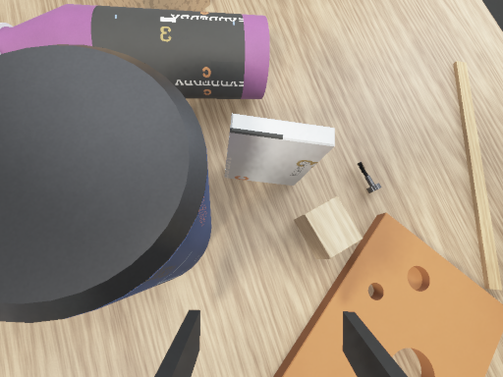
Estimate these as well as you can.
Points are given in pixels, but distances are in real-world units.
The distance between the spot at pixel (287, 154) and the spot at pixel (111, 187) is 10 centimetres.
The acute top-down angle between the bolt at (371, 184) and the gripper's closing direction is 63°.
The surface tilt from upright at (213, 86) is 9°.
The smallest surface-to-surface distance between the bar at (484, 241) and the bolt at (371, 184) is 8 centimetres.
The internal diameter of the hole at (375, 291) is 1 centimetre.
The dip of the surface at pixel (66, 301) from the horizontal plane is 44°.
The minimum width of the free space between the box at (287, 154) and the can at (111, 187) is 2 centimetres.
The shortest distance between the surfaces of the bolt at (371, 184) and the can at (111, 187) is 11 centimetres.
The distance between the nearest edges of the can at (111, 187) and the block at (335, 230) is 6 centimetres.
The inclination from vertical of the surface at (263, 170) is 0°.
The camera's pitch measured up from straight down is 17°.
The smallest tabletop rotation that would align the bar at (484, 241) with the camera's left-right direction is 85°.
